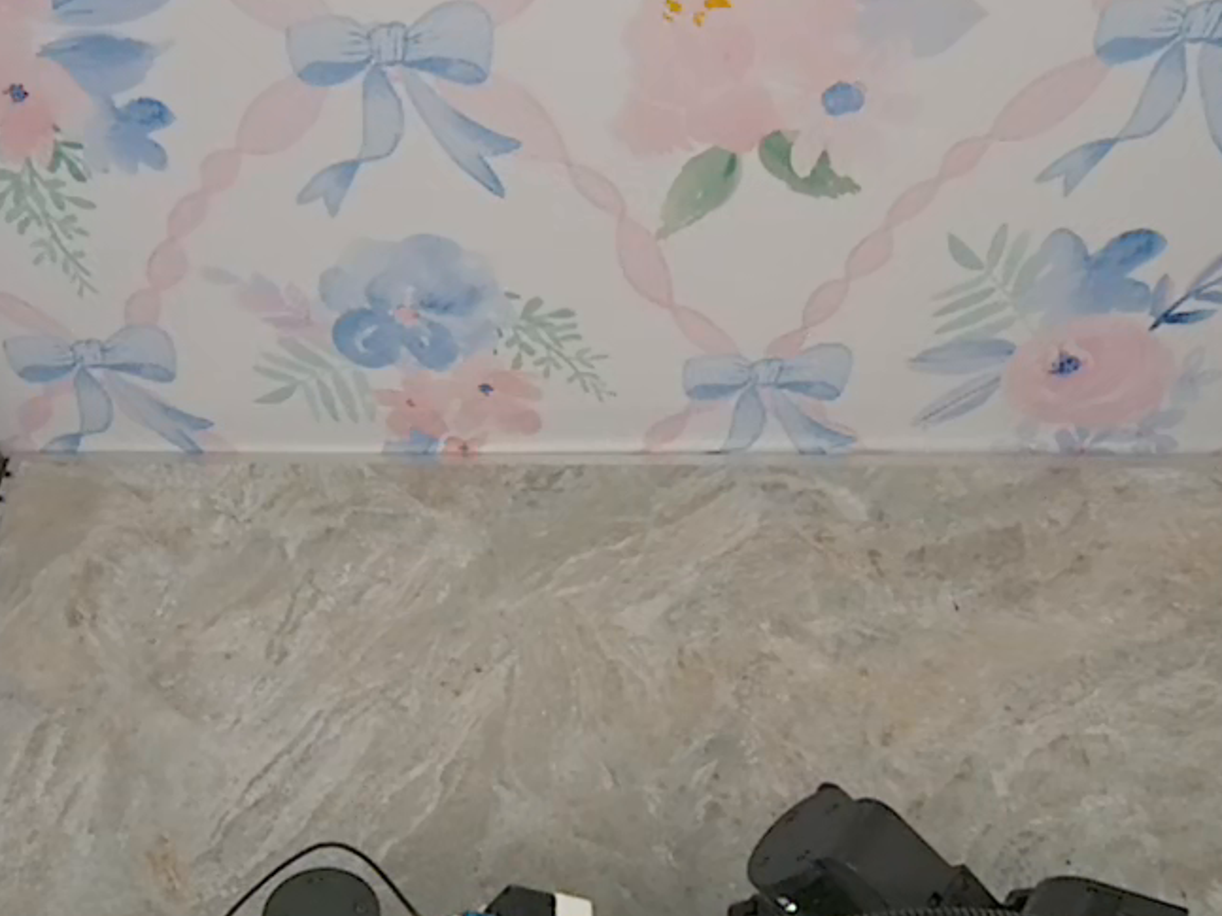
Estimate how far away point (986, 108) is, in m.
1.015
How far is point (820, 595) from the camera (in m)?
1.143
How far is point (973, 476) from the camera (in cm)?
123.5
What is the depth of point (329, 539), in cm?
118.4
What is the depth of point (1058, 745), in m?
1.056
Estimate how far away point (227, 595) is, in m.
1.139
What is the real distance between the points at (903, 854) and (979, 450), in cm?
75.8
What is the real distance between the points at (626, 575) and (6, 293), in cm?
54.8
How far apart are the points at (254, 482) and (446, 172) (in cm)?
33.0
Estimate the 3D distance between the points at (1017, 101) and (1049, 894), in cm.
66.8
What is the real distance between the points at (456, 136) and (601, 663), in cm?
40.8
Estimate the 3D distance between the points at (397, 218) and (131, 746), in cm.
44.8
